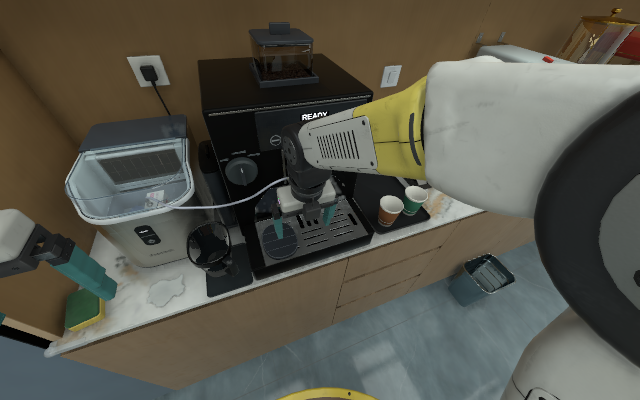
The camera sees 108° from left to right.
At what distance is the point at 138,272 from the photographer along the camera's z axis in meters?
0.679

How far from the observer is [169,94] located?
77.5 cm

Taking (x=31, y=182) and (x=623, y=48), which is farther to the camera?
(x=623, y=48)

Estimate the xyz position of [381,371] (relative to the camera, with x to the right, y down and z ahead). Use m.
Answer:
(0.328, 0.914, 1.238)

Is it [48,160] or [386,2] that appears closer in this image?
[48,160]

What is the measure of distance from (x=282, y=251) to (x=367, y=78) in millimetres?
810

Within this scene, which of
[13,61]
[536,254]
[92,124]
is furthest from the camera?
[536,254]

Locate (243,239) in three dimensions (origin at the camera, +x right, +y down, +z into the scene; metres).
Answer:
(-0.255, 0.132, 0.776)

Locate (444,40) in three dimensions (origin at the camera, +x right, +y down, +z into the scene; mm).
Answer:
(540, -692, 1009)

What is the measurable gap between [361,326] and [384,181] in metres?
0.917

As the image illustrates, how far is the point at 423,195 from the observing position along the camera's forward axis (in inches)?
33.47

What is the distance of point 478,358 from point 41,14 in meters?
2.188

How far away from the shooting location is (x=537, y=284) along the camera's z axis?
5.350 feet

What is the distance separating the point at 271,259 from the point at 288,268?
67 millimetres

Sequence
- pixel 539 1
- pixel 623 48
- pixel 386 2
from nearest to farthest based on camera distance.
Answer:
pixel 386 2, pixel 539 1, pixel 623 48

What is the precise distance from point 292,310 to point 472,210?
0.815 meters

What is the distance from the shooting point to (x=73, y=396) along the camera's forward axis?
30.57 inches

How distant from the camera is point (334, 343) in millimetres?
1320

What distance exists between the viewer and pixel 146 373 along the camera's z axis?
0.818 m

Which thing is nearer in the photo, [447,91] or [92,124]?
[447,91]

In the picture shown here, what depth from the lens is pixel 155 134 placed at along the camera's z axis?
26.40 inches

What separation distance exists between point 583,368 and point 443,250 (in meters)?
1.141

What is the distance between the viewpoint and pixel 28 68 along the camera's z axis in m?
0.620
